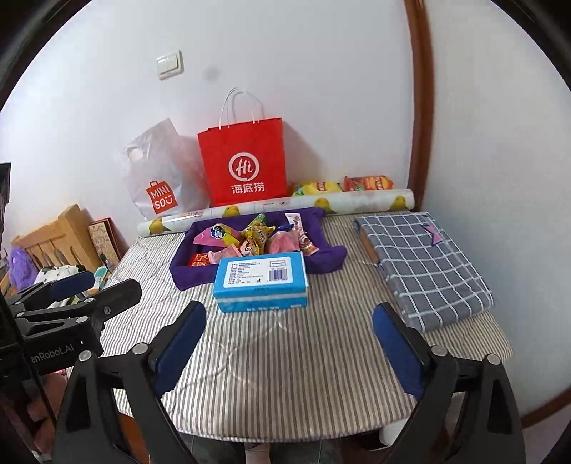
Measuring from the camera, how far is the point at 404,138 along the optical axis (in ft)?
2.09

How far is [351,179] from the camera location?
2.234 feet

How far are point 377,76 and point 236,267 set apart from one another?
2.266 ft

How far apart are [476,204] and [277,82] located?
660 mm

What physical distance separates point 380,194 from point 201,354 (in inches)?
23.66

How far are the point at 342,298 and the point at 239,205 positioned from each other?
0.37 m

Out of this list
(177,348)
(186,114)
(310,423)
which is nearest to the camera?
(177,348)

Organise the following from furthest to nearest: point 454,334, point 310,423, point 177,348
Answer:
point 454,334
point 310,423
point 177,348

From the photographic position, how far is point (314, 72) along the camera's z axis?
0.51 metres

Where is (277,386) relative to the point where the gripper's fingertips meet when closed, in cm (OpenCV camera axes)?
(-1.9, 16.2, 12.9)

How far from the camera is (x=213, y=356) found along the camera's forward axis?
0.980ft

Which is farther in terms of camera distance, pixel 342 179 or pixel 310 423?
pixel 342 179

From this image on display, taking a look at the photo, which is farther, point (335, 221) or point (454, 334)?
point (335, 221)

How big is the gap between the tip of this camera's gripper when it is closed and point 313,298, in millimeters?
268

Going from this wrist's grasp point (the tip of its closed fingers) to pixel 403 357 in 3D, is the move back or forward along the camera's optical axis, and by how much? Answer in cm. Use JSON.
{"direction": "back", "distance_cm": 5.4}

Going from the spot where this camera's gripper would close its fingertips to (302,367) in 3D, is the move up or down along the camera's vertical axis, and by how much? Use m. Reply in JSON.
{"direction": "down", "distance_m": 0.142}

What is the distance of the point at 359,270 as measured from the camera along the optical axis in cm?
43.8

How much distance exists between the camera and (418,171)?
2.189 ft

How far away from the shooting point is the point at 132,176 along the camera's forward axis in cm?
50.6

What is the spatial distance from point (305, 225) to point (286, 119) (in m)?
0.34

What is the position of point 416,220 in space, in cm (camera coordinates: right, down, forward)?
(33.5, -5.9, 51.5)

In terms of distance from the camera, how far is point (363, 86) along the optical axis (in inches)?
20.91

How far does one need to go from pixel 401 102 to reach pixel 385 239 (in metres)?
0.50

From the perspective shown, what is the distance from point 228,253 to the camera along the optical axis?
1.504 feet

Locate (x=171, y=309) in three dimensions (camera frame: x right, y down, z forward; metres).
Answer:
(-0.235, 0.132, 0.376)

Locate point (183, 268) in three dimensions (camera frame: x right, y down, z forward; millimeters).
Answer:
(-222, 52, 416)

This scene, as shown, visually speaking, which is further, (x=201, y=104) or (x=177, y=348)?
(x=201, y=104)
